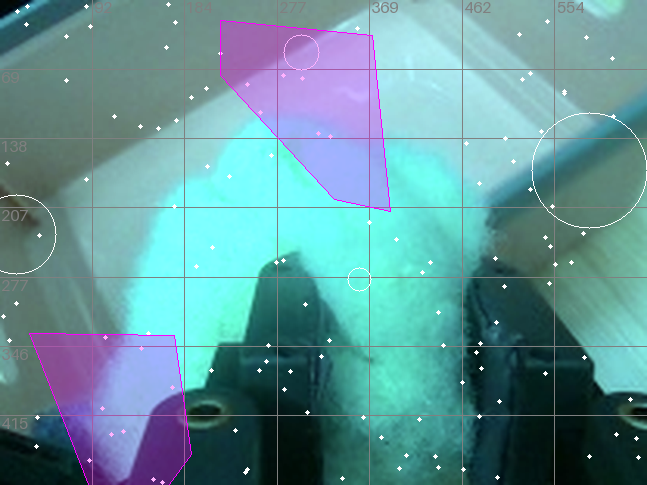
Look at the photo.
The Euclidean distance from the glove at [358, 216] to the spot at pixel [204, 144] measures twenty-six centimetres.
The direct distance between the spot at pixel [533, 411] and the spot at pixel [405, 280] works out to two centimetres.
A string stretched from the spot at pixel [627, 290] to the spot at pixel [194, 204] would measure twenty-two centimetres.
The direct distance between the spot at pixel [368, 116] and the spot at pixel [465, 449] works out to twenty-six centimetres.
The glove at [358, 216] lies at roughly nine centimetres from the camera.
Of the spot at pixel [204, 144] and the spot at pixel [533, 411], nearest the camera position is the spot at pixel [533, 411].
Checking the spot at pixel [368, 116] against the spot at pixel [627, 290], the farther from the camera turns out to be the spot at pixel [368, 116].
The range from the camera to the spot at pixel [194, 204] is nine centimetres.
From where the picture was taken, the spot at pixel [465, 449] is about nine centimetres away.
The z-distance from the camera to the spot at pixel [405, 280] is nine centimetres.
